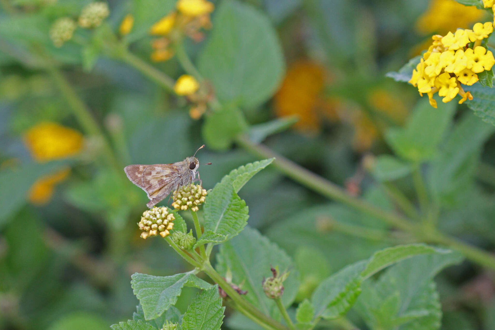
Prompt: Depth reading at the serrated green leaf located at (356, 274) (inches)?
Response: 7.5

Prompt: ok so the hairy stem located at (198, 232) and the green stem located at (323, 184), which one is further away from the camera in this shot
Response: green stem

